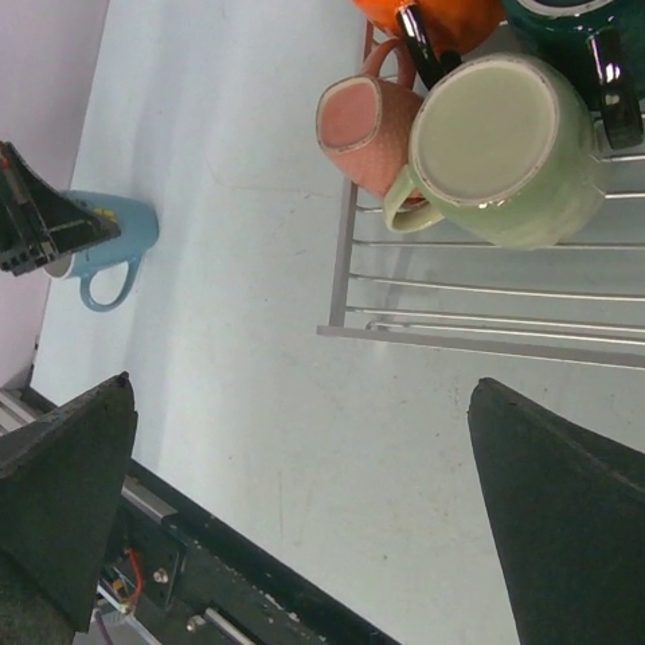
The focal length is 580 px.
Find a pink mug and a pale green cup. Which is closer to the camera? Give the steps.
Pink mug: pixel (367, 106), depth ≈ 31.2 cm
Pale green cup: pixel (505, 168), depth ≈ 26.6 cm
Compare the depths: 26.6 < 31.2
Closer to the camera: pale green cup
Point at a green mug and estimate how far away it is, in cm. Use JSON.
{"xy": [621, 43], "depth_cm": 25.7}
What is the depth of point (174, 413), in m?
0.588
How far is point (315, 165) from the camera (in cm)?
49.7
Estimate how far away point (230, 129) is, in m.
0.559
